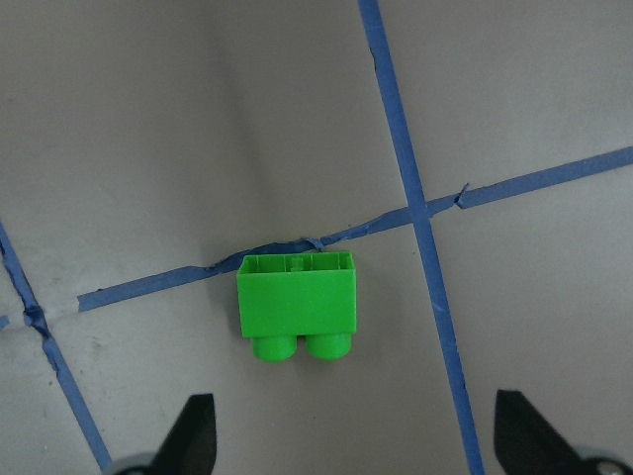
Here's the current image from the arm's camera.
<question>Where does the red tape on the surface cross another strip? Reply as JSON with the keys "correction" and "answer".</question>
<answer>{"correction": "The tape is blue, not red.", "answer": "Blue strips cross to the upper right of the toy brick, and another crossing is at the left edge."}</answer>
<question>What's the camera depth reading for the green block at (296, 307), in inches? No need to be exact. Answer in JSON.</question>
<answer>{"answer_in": 10}</answer>
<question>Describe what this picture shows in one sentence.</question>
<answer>A green toy brick lies on a grey surface marked with crossing strips of blue tape, with dark gripper fingers at the bottom edge.</answer>
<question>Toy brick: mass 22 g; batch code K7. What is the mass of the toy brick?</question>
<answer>The toy brick has a mass of 22 g.</answer>
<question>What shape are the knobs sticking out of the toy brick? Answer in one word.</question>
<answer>Round</answer>
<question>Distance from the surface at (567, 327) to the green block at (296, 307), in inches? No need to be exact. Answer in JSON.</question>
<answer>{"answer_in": 7}</answer>
